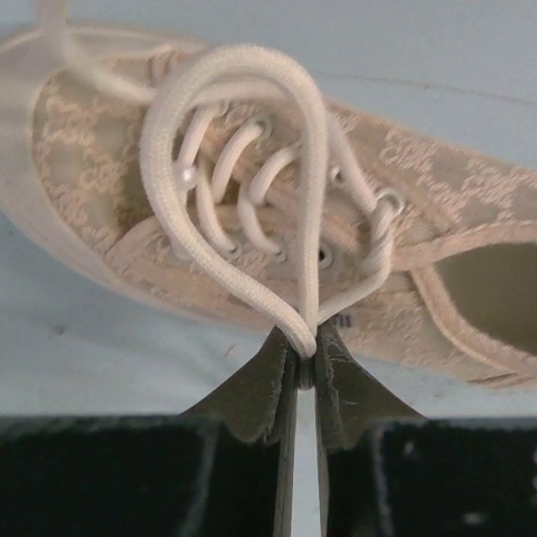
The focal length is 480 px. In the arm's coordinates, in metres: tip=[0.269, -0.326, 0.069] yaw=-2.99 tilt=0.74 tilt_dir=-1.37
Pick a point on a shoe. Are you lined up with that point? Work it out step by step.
Shoe: at (529, 299)
Spot straight below the gripper: (314, 289)
Offset right in the picture: about 0.070 m
Offset up in the picture: about 0.008 m (as if seen from straight overhead; perspective puts the point's pixel below the landing spot)
Picture right, in the arm's axes = (cos(yaw), sin(yaw)) = (cos(-2.99), sin(-2.99)) = (-0.989, -0.151)
Picture up, in the arm's axes = (-sin(yaw), cos(yaw)) = (0.151, -0.989)
Move = offset right * picture right + offset up * picture up = 0.070 * (-0.989, -0.151) + 0.008 * (0.151, -0.989) = (-0.068, -0.018) m
New position = tip + move = (0.269, -0.326) + (-0.068, -0.018) = (0.201, -0.344) m
Length of the move = sqrt((-0.068)^2 + (-0.018)^2) = 0.070 m
Lined up (within 0.02 m)? 0.070 >= 0.02, so no
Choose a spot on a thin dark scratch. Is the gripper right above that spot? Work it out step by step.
Thin dark scratch: at (444, 88)
Spot straight below the gripper: (314, 289)
Offset right in the picture: about 0.052 m
Offset up in the picture: about 0.083 m
Picture right, in the arm's axes = (cos(yaw), sin(yaw)) = (cos(-2.99), sin(-2.99)) = (-0.989, -0.151)
Picture up, in the arm's axes = (-sin(yaw), cos(yaw)) = (0.151, -0.989)
Move = offset right * picture right + offset up * picture up = 0.052 * (-0.989, -0.151) + 0.083 * (0.151, -0.989) = (-0.039, -0.090) m
New position = tip + move = (0.269, -0.326) + (-0.039, -0.090) = (0.230, -0.416) m
Length of the move = sqrt((-0.039)^2 + (-0.090)^2) = 0.098 m
Lined up (within 0.02 m)? 0.098 >= 0.02, so no
